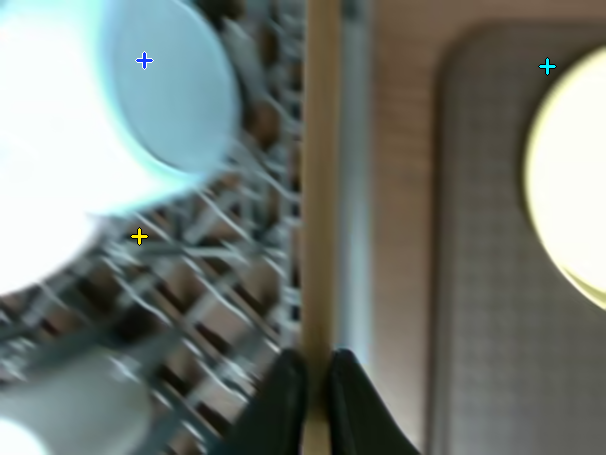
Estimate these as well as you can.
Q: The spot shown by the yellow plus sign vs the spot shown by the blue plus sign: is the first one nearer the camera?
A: No.
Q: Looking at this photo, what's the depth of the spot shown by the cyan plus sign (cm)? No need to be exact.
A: 28
